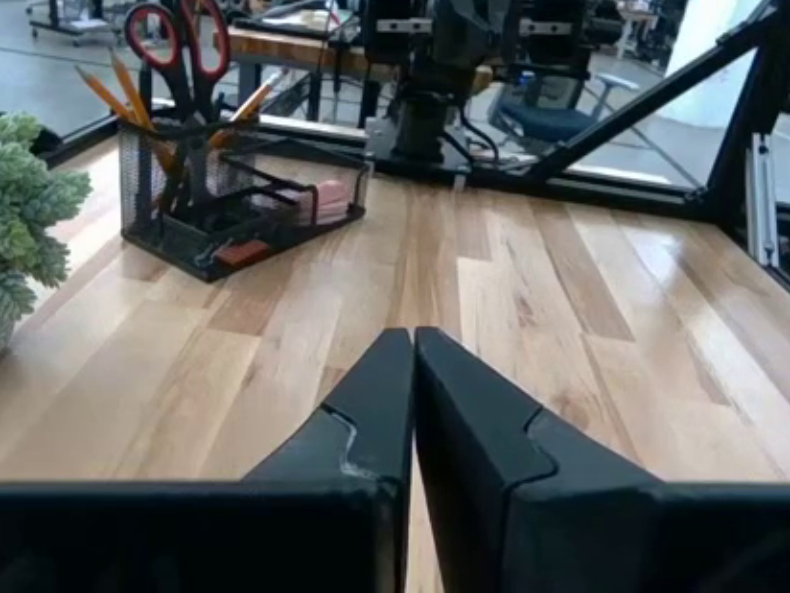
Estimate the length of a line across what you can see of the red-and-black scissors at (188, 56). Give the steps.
True span: about 8.0 cm
Edges: (164, 7), (214, 106)
Span in pixels = sqrt((214 - 164)^2 + (106 - 7)^2) = 111 px
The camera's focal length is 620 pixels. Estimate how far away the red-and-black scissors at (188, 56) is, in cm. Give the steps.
Distance = focal length * true span / span in pixels = 620 * 8.0 / 111 = 44.7 cm
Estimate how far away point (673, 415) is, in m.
0.38
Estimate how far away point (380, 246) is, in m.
0.55
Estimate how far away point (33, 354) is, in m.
0.36
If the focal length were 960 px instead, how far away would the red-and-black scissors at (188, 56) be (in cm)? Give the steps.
Distance = focal length * true span / span in pixels = 960 * 8.0 / 111 = 69.2 cm
